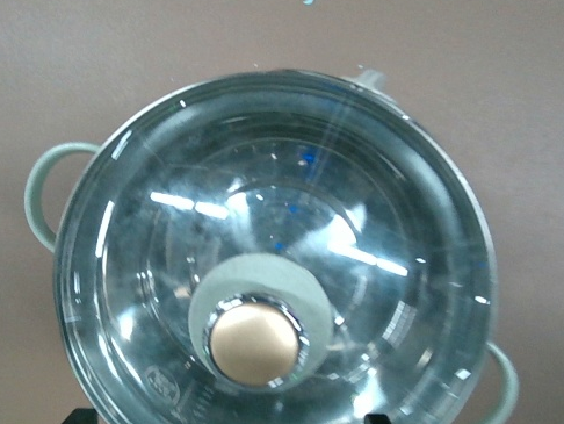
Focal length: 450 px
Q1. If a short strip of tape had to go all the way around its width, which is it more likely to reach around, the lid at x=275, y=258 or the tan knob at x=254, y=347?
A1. the tan knob

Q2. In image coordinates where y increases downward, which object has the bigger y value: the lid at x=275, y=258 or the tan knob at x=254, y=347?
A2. the tan knob

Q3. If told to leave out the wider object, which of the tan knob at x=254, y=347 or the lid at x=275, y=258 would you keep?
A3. the tan knob

